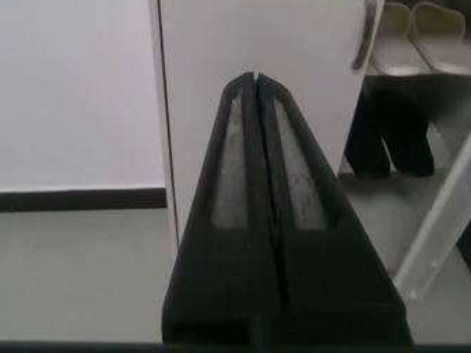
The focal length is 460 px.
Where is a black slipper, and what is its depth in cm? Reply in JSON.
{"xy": [401, 116], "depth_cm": 87.0}
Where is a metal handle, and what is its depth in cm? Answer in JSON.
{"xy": [357, 62], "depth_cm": 55.8}
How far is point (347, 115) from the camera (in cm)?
62.1
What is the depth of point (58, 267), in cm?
105.0
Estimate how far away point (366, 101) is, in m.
0.90
